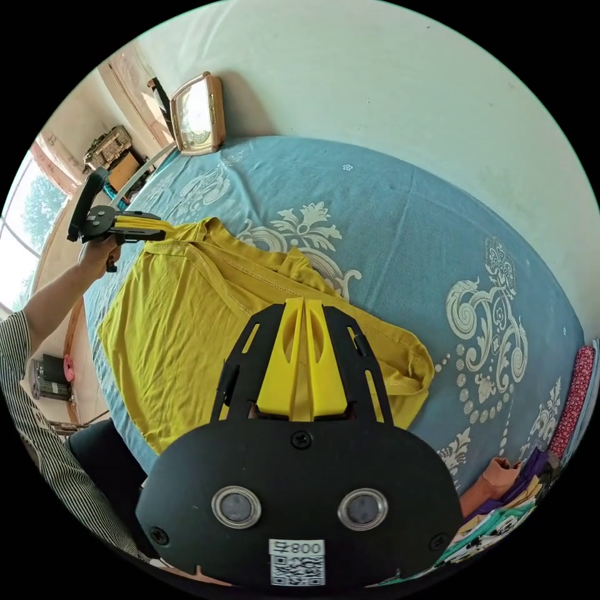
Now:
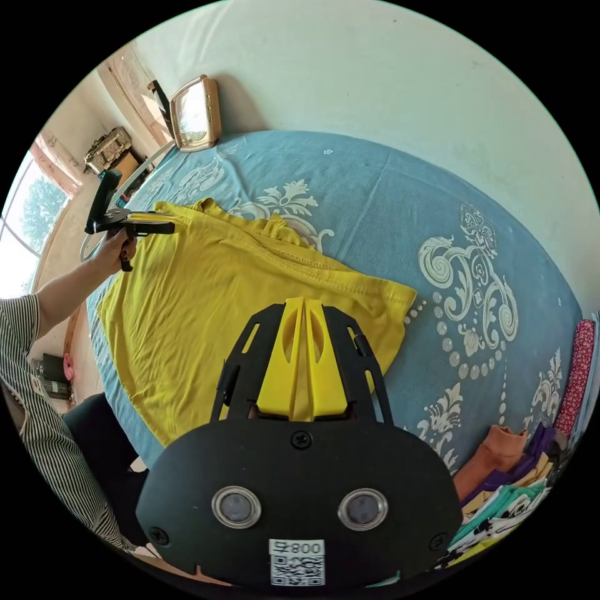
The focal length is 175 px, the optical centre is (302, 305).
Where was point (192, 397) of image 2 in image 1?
hidden
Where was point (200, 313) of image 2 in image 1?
[214, 361]
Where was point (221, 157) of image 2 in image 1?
[226, 165]
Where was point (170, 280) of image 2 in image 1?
[176, 316]
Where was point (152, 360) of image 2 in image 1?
[163, 401]
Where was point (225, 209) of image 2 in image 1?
[233, 232]
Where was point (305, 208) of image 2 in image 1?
[327, 240]
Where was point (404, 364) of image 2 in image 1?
[424, 417]
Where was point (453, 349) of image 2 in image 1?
[468, 398]
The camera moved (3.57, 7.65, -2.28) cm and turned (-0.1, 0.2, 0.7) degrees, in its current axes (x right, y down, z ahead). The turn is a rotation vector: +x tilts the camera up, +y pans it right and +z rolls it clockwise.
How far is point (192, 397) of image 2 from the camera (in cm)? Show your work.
Same point in image 1: hidden, so can't triangulate
Depth ≈ 22.7 cm
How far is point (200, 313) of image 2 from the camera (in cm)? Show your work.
Same point in image 1: (214, 361)
Lens distortion: too large to triangulate
Depth ≈ 27.4 cm
